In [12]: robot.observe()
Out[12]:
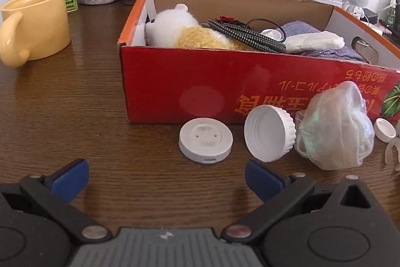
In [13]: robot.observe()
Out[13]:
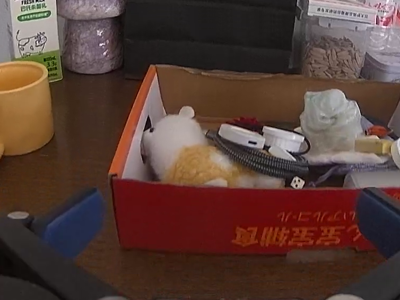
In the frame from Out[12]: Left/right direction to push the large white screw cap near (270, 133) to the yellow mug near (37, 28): left.
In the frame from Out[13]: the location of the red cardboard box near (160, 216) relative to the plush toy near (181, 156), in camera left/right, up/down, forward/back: 1.0 centimeters to the left, 3.7 centimeters down and 4.4 centimeters back
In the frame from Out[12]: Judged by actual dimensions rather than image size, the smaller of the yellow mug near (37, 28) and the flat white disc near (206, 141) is the flat white disc.
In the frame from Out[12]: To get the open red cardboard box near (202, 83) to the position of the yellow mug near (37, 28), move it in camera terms 19.0 centimeters to the left, 8.0 centimeters up and 9.7 centimeters forward.
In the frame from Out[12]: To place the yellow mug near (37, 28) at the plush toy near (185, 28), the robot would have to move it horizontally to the right in the image.
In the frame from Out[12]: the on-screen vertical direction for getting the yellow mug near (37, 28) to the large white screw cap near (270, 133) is down
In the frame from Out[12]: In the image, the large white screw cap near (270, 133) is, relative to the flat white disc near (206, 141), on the right.
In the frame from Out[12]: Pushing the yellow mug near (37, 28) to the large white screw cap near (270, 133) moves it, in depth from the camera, closer
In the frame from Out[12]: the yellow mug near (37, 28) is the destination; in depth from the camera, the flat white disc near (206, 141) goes farther
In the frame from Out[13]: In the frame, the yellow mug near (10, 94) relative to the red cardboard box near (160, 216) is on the left.
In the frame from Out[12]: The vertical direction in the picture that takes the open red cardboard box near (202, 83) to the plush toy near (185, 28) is up.
